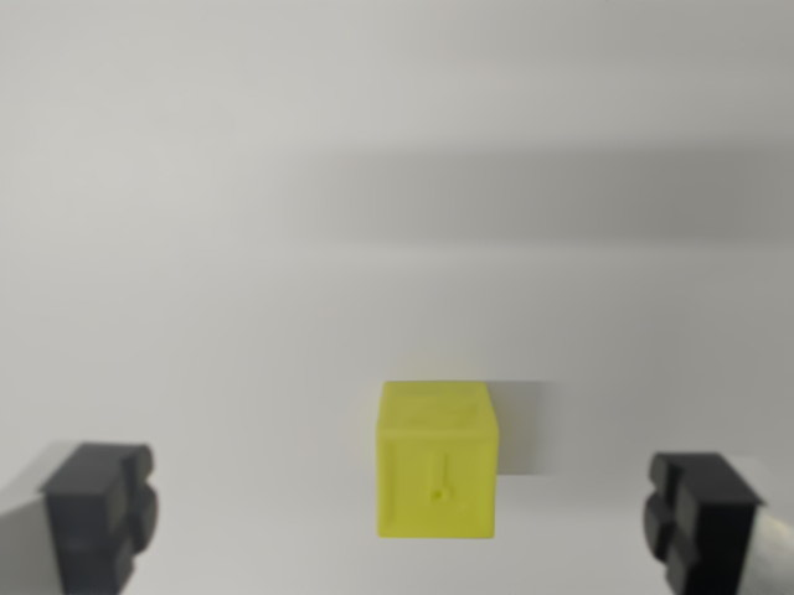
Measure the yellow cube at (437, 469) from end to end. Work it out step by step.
Actual span ≈ 7.2 cm
Edge pixels: (437, 382), (437, 537)
Span in the image = 537 - 382 = 155 px
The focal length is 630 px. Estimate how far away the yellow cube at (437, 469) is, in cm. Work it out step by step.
Distance from the camera = focal length × actual span / span in the image = 630 × 7.2 / 155 = 29.3 cm
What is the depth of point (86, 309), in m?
0.315
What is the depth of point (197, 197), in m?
0.298
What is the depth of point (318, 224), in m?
0.301
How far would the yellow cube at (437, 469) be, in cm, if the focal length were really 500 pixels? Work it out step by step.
Distance from the camera = focal length × actual span / span in the image = 500 × 7.2 / 155 = 23.2 cm
